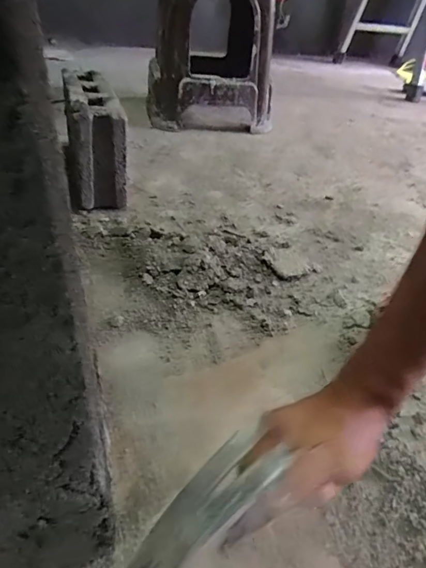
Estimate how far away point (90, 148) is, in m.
0.83
